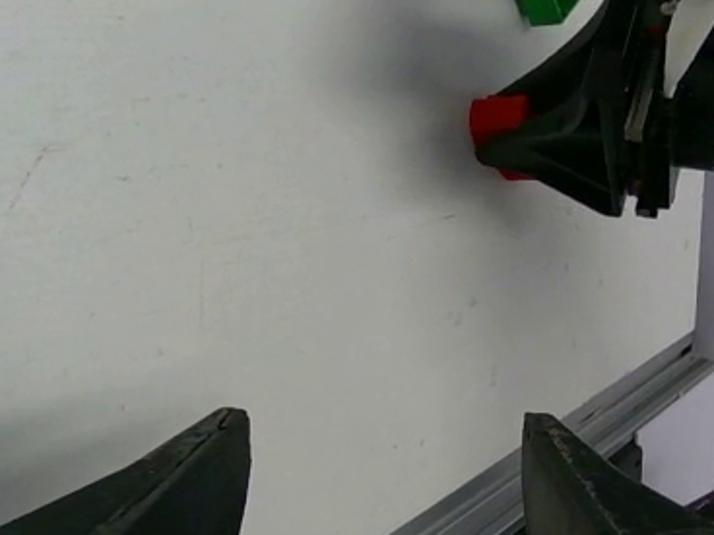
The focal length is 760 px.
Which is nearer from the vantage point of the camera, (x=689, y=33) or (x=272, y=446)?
(x=689, y=33)

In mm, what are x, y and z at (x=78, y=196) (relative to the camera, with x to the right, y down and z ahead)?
(-89, -22, 254)

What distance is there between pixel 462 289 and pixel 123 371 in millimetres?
195

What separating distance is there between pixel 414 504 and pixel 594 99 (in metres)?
0.225

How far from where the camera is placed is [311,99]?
0.318 m

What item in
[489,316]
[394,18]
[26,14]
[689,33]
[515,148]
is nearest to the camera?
[26,14]

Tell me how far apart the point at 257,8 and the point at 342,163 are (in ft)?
0.234

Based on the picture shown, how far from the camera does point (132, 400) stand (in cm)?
27.3

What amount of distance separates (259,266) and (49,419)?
97 mm

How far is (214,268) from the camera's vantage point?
0.961 ft

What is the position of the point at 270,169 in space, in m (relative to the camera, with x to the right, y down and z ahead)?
(-0.033, -0.038, 0.308)

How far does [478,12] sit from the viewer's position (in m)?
0.390

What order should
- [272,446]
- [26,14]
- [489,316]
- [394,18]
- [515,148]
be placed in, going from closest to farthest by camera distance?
1. [26,14]
2. [272,446]
3. [394,18]
4. [515,148]
5. [489,316]

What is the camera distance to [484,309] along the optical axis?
42.3cm

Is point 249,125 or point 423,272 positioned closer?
point 249,125

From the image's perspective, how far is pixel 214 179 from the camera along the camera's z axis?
0.950 feet

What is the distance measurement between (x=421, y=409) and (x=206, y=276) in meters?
0.153

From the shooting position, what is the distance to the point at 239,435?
0.141 meters

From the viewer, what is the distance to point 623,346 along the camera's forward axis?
56.1 cm

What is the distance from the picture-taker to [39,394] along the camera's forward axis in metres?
0.250

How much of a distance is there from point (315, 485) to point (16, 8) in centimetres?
21.9

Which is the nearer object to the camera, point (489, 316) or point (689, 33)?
point (689, 33)

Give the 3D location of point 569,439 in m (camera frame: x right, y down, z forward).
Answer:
(0.035, 0.028, 0.123)
